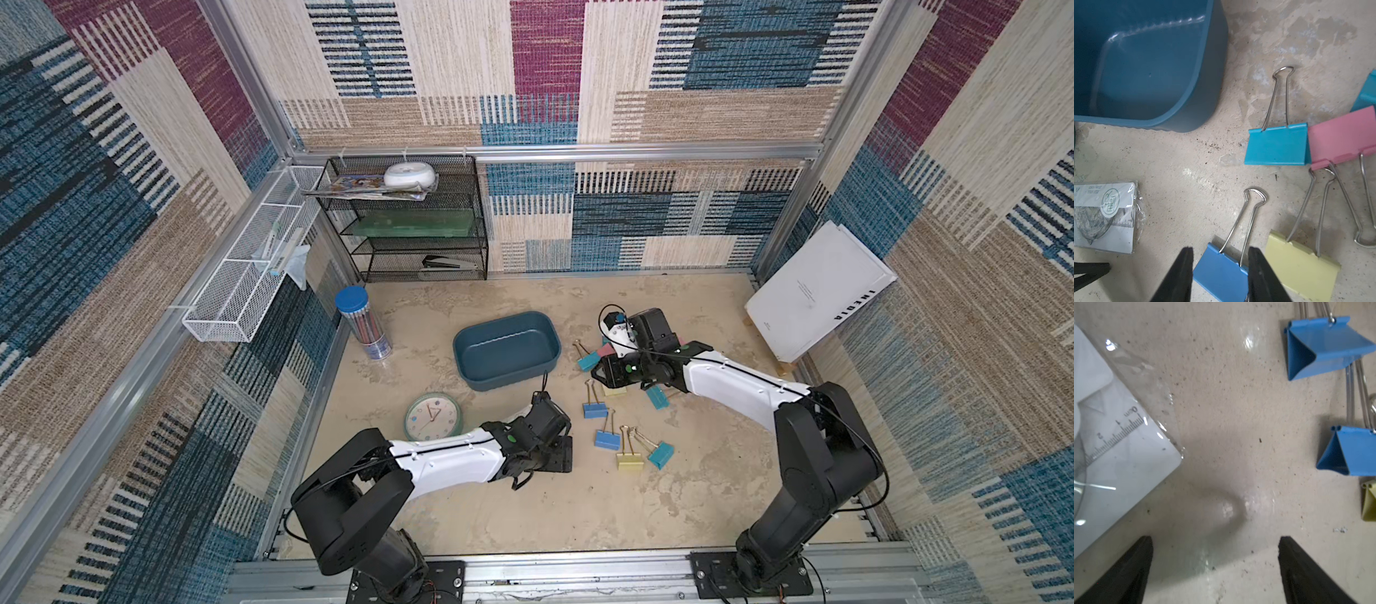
Q: how far from the wrapped ruler pack located at 1087,220 are the gripper tips right now
Report lengths in m. Leave out the unit.
A: 0.262
Q: How far from the camera would you say the yellow clip located at 1301,267 is (m)? Leave out the unit.
A: 0.135
Q: Report the depth value at the blue clip located at 1225,272. Report lengths in m. Leave out the unit.
A: 0.165
Q: How should I move, left or right, to get my gripper in line with the yellow clip located at 1301,267?
A: right
Q: From the wrist camera's point of view, how high or low is the blue clip located at 1225,272 relative to the gripper's aim (m)?
A: 0.075 down
Q: what's the side-to-side gap from the fingers to the blue clip located at 1225,272
Report lengths in m.
A: 0.004 to the right
